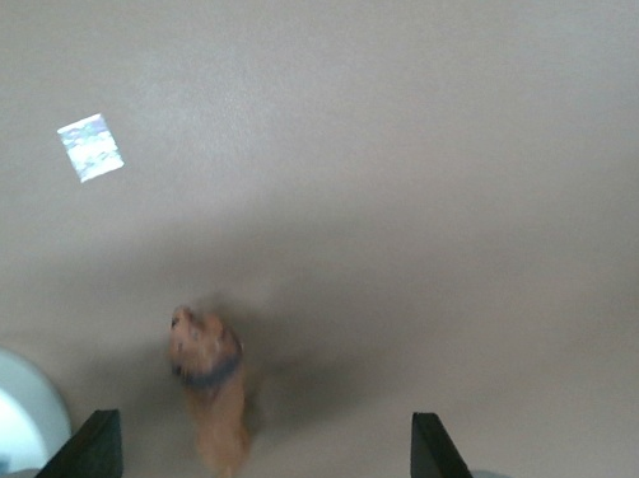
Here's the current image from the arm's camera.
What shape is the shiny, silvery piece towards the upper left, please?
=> It is a four-sided, roughly rectangular piece.
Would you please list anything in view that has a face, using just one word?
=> Figurine
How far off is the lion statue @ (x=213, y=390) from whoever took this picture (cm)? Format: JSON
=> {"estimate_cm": 22.4}
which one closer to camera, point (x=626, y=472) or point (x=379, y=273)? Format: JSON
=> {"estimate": "point (x=379, y=273)"}
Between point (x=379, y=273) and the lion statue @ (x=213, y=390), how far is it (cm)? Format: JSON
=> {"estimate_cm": 12.1}
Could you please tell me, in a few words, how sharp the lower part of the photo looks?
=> Soft and somewhat blurry
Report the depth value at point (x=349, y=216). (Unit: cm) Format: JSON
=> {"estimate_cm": 28.7}
